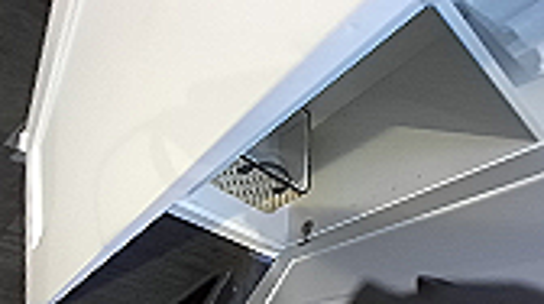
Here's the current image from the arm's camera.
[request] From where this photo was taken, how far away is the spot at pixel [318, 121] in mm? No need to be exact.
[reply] 1233 millimetres
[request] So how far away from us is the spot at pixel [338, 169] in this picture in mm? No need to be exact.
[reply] 981 millimetres
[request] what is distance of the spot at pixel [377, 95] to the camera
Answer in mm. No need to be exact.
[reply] 1020 millimetres
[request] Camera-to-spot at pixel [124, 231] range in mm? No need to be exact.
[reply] 206 millimetres
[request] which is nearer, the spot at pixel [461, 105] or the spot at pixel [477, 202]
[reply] The spot at pixel [477, 202]
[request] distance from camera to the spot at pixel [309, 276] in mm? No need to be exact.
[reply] 707 millimetres
